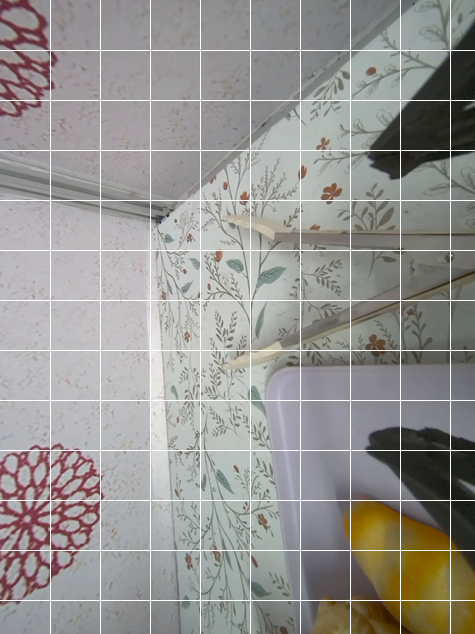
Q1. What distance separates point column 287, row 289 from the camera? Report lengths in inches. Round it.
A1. Roughly 10 inches.

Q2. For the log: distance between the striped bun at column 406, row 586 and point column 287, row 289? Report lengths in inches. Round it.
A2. Roughly 8 inches.

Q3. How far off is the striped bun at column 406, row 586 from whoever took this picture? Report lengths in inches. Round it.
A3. Roughly 6 inches.

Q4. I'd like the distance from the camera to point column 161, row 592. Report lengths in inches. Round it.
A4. Roughly 18 inches.

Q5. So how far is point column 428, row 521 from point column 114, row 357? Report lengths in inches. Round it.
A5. Roughly 16 inches.

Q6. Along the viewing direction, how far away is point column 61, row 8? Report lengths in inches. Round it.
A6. Roughly 8 inches.

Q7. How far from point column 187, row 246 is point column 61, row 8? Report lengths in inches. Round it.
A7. Roughly 10 inches.

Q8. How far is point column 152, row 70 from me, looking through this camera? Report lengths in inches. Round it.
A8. Roughly 10 inches.

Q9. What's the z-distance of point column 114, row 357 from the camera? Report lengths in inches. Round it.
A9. Roughly 18 inches.

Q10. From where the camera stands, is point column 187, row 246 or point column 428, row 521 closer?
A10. Point column 428, row 521.

